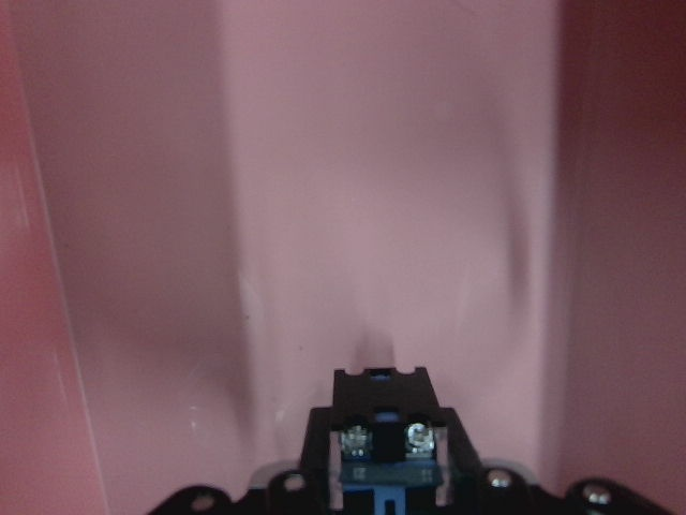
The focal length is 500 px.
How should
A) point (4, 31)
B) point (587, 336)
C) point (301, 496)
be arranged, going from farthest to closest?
1. point (587, 336)
2. point (4, 31)
3. point (301, 496)

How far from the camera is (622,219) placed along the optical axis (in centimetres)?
15.2

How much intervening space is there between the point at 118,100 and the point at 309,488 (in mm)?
116

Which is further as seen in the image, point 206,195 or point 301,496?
point 206,195

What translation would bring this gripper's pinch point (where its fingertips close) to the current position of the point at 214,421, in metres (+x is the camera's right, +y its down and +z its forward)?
(-0.055, -0.004, 0.006)

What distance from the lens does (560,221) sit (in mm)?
152

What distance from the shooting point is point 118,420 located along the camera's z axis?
0.165 m

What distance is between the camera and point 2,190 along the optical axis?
0.474 feet

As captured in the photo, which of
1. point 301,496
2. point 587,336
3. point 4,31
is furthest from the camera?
point 587,336

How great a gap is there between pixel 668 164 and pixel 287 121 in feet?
0.374

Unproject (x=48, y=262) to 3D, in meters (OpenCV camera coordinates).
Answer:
(-0.090, 0.001, 0.152)

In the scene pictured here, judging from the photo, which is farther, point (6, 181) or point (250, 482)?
point (250, 482)

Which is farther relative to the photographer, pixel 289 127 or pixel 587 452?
pixel 587 452

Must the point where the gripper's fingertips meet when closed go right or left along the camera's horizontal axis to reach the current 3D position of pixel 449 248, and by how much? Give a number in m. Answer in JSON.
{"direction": "right", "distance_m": 0.020}

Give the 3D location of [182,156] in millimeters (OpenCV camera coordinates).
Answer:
(-47, -30, 145)

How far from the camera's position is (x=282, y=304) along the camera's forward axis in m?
0.157

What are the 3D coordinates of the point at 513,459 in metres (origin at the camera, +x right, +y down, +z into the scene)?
(0.059, 0.070, 0.172)

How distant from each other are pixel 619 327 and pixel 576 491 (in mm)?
73

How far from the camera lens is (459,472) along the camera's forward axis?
0.120 meters

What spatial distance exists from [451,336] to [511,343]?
0.020m

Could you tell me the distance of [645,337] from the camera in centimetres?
16.2

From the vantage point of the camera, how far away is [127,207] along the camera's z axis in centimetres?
14.8

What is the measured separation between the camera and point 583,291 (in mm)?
158

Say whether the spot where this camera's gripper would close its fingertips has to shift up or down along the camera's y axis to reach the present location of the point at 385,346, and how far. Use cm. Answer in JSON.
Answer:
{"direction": "up", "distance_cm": 3.0}

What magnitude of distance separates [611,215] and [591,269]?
0.059ft

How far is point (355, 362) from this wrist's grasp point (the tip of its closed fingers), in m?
0.026

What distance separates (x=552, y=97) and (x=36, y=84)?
14.7cm
